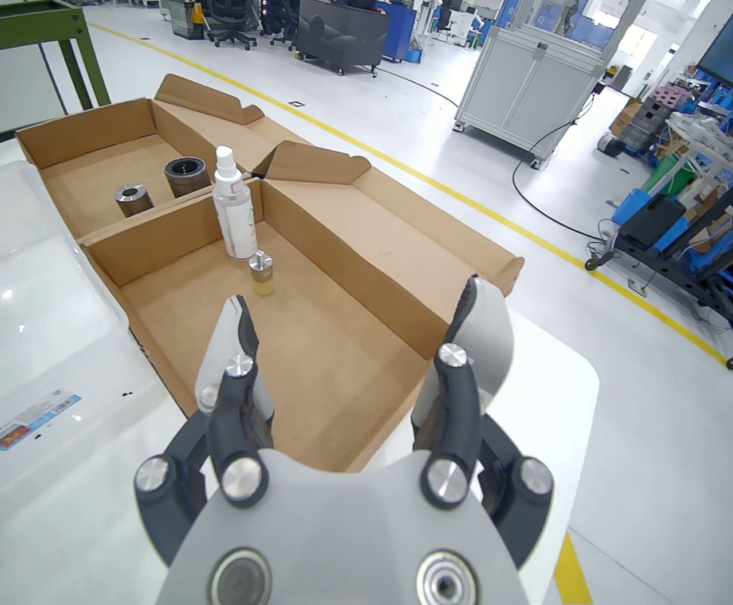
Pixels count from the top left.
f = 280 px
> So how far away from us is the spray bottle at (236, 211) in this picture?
The spray bottle at (236, 211) is at a depth of 0.304 m.
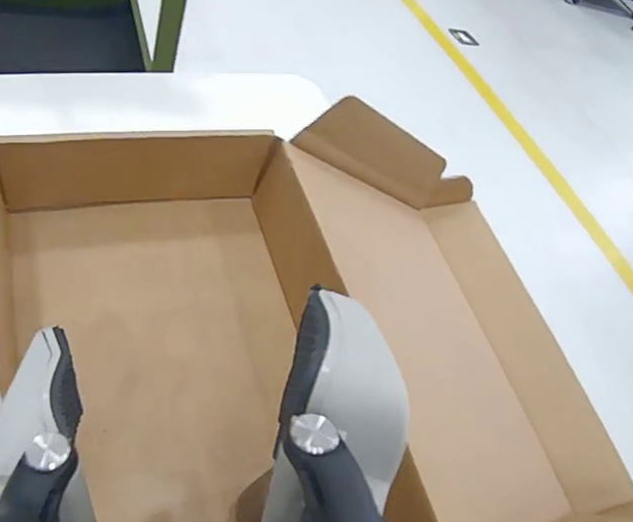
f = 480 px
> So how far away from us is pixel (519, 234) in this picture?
Pixel (519, 234) is at a depth of 1.643 m.
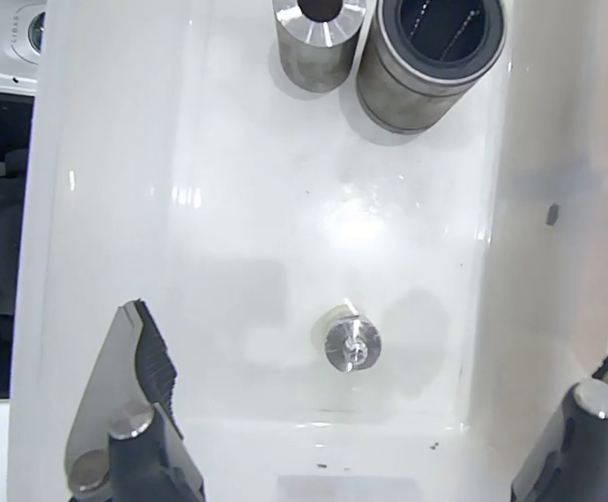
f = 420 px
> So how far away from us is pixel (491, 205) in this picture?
Pixel (491, 205) is at a depth of 0.225 m.
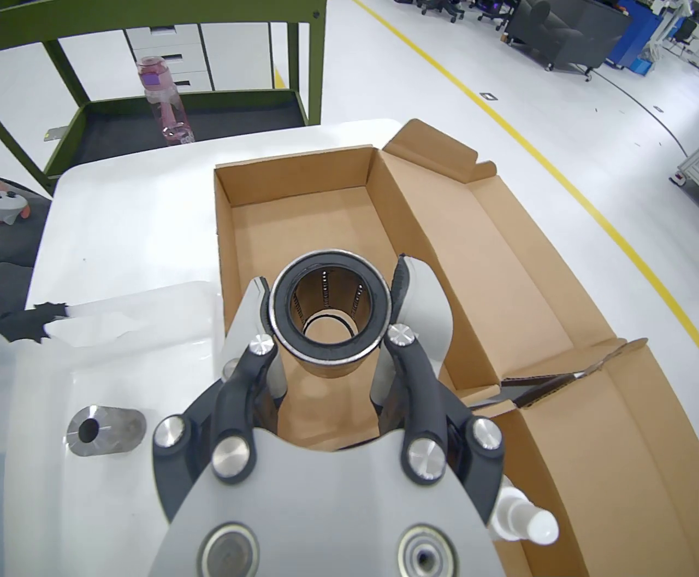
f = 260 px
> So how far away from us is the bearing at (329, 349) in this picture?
The bearing at (329, 349) is at a depth of 0.101 m.
